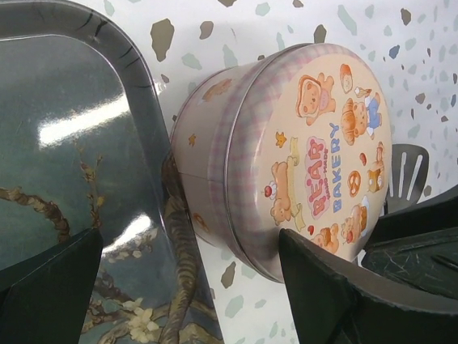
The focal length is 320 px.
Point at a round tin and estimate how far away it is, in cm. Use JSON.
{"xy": [282, 136], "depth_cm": 14.8}
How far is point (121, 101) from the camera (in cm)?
17.5
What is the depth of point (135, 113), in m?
0.18
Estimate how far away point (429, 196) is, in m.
0.39
